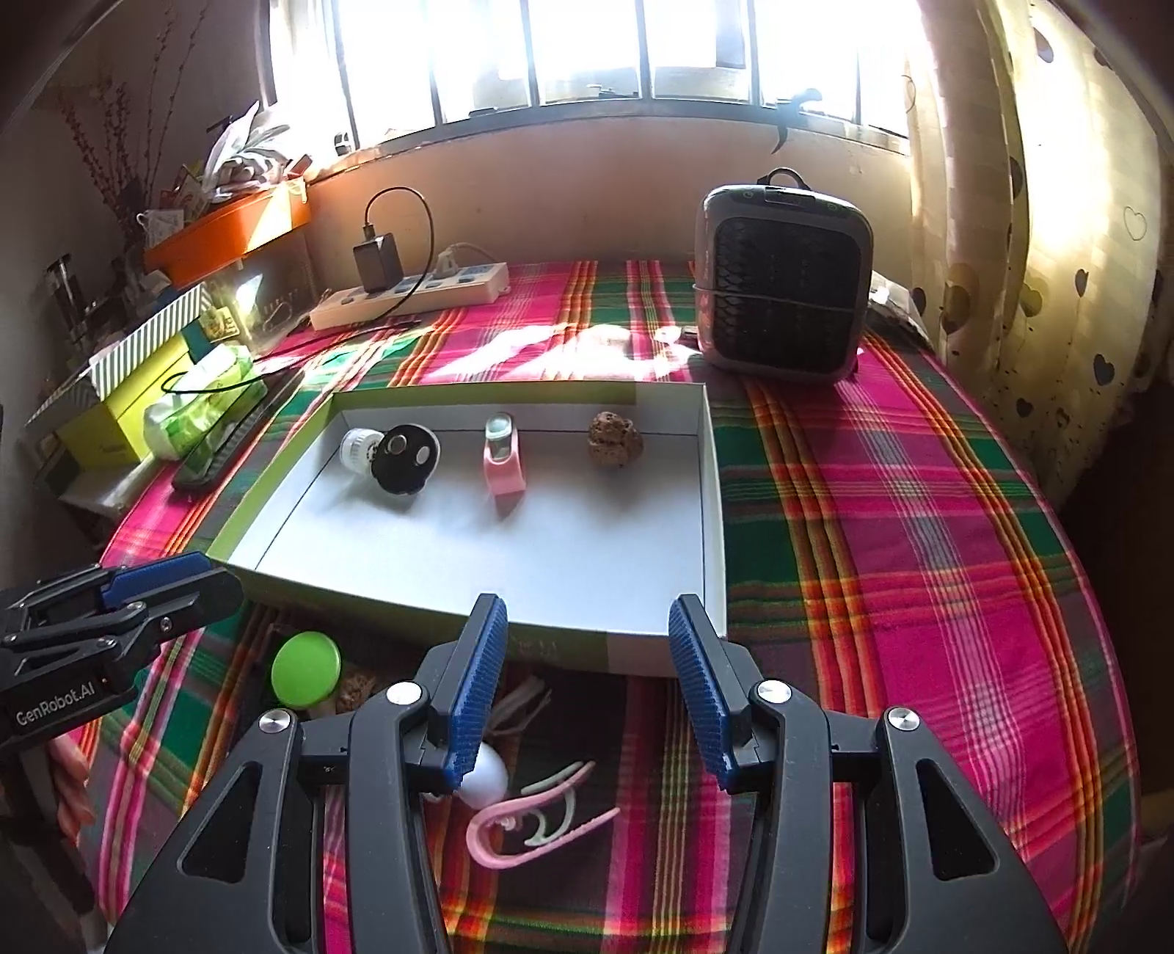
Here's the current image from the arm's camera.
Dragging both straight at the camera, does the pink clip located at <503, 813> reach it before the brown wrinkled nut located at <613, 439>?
yes

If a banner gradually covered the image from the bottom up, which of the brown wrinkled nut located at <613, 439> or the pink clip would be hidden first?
the pink clip

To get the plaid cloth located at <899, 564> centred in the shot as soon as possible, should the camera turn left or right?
right

